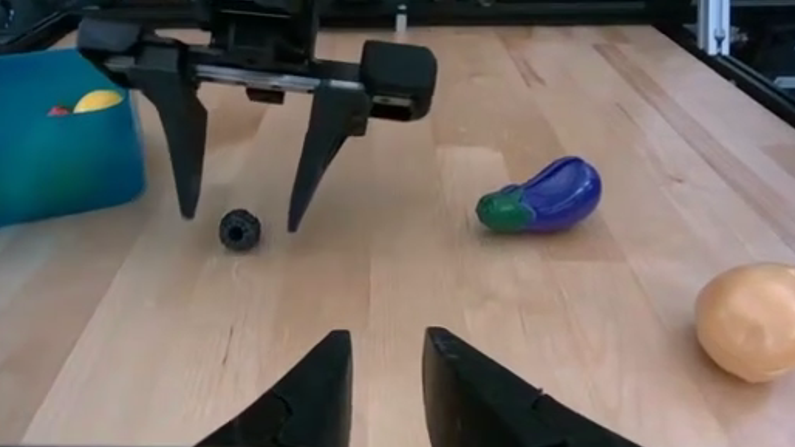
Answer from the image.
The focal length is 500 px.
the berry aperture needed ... 2.3 cm
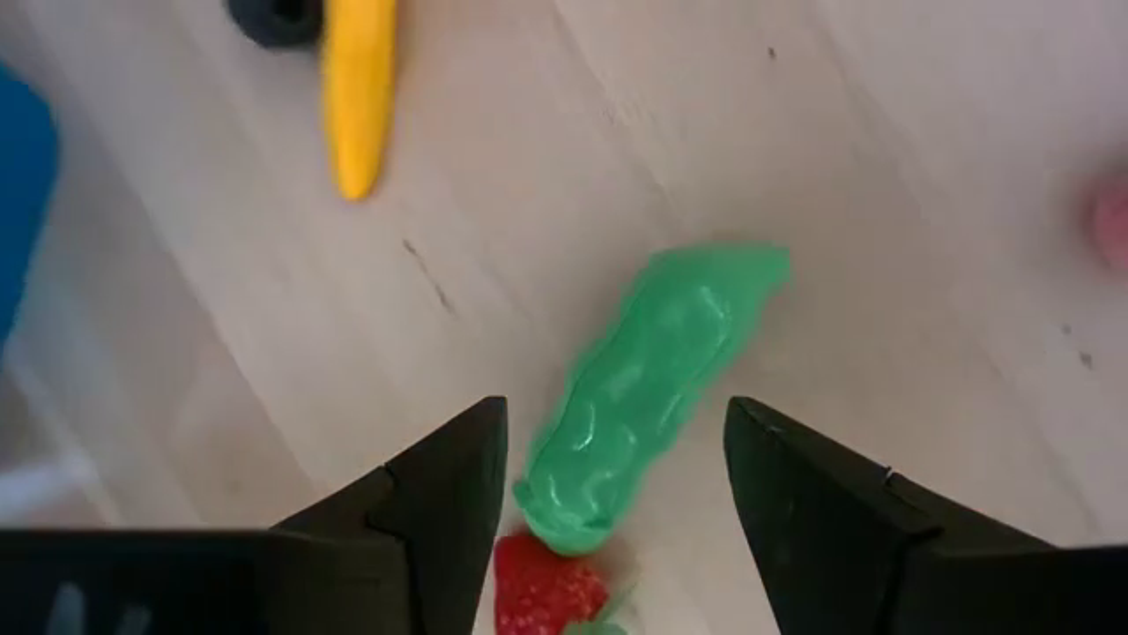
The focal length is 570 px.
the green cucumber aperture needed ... 2.6 cm
